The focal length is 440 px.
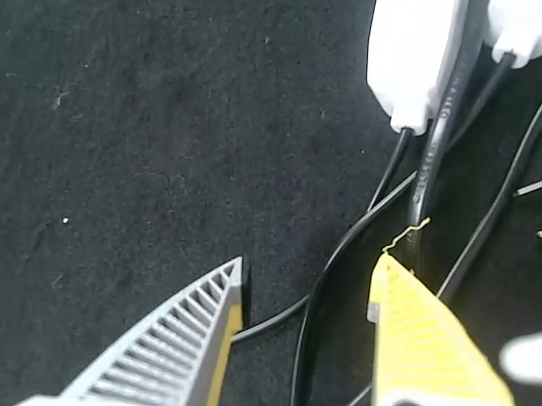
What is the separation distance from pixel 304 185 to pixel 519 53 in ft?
0.238

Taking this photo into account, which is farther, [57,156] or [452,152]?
[57,156]

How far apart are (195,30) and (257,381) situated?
0.426 feet

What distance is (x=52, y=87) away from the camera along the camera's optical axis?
0.619 feet

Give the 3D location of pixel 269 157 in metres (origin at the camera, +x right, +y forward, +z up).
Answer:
(-0.001, 0.155, 0.016)

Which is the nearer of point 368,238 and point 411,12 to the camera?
point 411,12

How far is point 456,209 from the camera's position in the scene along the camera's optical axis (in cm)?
13.6

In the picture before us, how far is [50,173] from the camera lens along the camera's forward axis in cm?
18.2

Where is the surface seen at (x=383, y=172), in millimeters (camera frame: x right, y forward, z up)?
(36, 143, 10)

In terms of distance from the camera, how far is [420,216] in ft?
0.410

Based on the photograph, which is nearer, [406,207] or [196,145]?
[406,207]

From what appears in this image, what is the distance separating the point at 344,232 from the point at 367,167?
0.023 meters

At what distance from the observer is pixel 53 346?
170 millimetres

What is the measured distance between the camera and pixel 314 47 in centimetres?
15.7

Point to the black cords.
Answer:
(300, 366)

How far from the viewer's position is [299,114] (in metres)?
0.155

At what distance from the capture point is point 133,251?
16.6cm

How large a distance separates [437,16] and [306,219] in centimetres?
7.1
